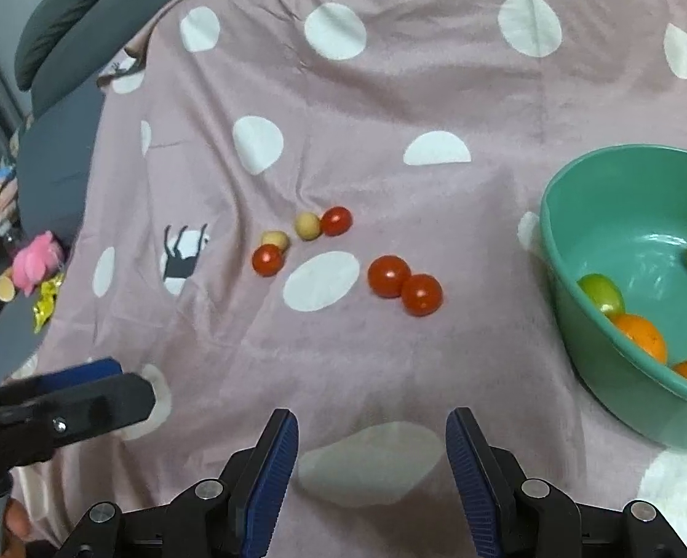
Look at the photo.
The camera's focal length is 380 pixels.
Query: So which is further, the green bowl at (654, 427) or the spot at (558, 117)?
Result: The spot at (558, 117) is further.
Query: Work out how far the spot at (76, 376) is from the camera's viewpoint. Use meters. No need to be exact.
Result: It's about 0.18 m away.
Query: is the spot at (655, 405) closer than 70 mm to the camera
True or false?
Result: false
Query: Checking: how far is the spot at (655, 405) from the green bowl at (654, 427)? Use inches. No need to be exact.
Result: Approximately 1 in.
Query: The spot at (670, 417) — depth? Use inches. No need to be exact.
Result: Somewhere near 4 in.
